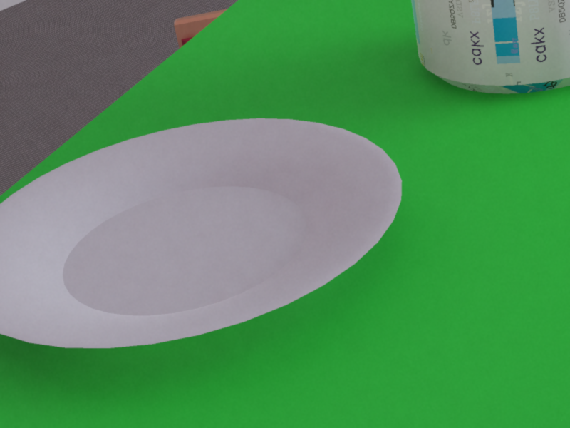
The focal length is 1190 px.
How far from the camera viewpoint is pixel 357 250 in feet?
1.098

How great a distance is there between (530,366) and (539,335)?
0.044ft

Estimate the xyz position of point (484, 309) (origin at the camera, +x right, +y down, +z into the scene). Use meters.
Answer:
(0.054, 0.026, 0.324)

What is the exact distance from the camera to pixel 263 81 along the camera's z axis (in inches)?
19.77

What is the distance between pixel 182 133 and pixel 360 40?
0.126 meters

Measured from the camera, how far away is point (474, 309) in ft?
1.065

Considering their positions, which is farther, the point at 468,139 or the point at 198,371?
the point at 468,139

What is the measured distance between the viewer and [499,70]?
43.6 cm

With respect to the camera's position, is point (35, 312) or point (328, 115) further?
point (328, 115)

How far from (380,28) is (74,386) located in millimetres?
264

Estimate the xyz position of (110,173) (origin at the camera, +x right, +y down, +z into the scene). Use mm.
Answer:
(-61, -14, 419)

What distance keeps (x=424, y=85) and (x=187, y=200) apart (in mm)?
117

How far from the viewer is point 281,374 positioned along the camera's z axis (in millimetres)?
314

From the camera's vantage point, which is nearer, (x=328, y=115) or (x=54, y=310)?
(x=54, y=310)

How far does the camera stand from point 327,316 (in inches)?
13.19

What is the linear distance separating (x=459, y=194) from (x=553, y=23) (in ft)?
0.274

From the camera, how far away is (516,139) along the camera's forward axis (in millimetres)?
411

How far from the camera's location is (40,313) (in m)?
0.342

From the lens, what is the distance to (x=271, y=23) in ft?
1.861

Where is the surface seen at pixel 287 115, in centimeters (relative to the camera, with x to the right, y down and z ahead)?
(0.1, -3.8, 46.6)

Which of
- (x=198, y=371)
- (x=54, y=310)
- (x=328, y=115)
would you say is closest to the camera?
(x=198, y=371)

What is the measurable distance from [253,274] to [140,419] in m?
0.064

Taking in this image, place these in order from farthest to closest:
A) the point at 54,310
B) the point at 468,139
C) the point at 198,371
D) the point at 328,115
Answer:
the point at 328,115 > the point at 468,139 > the point at 54,310 > the point at 198,371
